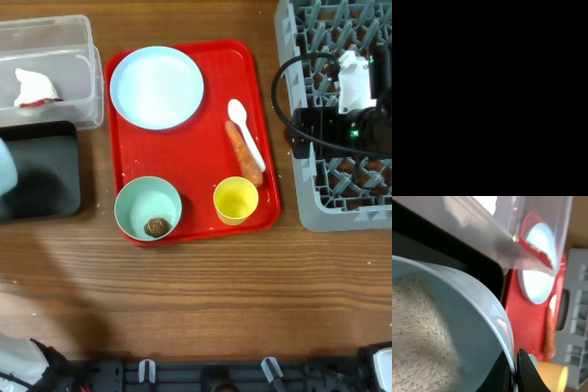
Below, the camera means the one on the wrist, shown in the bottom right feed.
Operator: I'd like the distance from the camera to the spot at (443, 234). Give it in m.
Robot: Close to 0.187m.
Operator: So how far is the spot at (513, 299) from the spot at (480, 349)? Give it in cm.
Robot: It's about 23.8cm.
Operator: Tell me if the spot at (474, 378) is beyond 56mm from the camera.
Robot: Yep.
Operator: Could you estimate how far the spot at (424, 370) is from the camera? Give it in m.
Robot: Its depth is about 0.125m.
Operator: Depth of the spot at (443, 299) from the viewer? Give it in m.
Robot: The camera is 0.124m from the spot at (443, 299).
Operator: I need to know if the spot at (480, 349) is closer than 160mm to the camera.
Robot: Yep.
